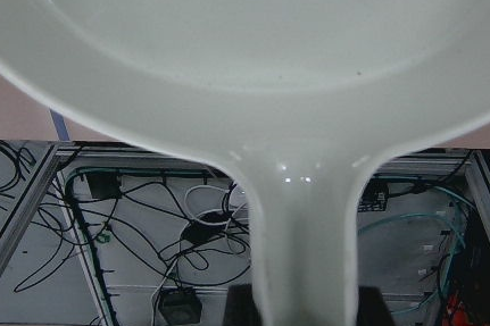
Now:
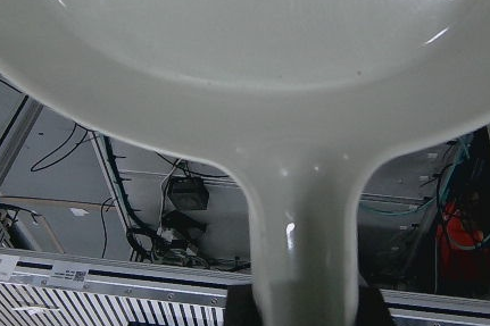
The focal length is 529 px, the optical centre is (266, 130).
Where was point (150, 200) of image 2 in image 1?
[140, 317]
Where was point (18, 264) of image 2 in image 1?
out of view
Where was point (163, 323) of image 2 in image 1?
out of view
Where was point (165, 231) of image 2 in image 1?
out of view
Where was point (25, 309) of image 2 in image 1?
out of view
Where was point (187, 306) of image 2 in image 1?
out of view
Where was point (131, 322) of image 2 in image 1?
out of view
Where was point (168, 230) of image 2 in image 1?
out of view
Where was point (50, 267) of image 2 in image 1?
out of view
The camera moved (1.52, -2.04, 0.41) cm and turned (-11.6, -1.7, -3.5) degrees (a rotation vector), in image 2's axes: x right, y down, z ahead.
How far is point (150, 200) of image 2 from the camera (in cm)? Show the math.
Same point in image 1: (140, 317)
Lens distortion: small
With the camera's turn undone = (140, 317) rotated by (11.6, 1.7, 3.5) degrees = (155, 195)
Disparity in x = 155 - 150 = 5 px, too small to triangulate
Depth by eye ≈ 197.7 cm
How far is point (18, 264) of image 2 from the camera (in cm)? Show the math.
Same point in image 1: out of view, so can't triangulate
Depth by eye ≈ 99.0 cm
